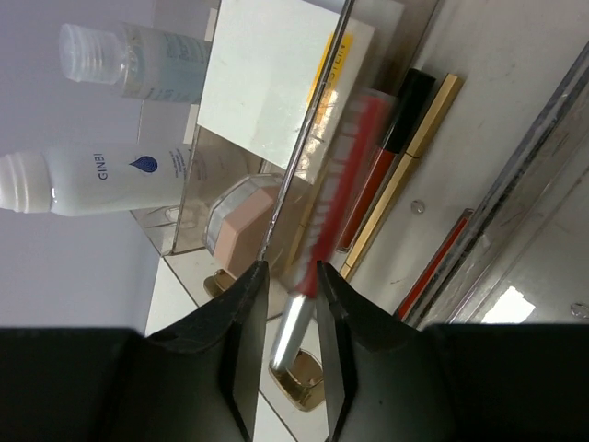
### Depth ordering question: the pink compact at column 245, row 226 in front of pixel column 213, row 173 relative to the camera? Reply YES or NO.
YES

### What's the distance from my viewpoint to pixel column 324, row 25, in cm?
About 15.4 cm.

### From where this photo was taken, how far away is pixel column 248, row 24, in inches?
Pixel column 248, row 24 sits about 6.7 in away.

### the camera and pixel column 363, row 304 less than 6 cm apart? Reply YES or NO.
NO

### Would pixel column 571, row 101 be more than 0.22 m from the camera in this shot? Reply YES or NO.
NO

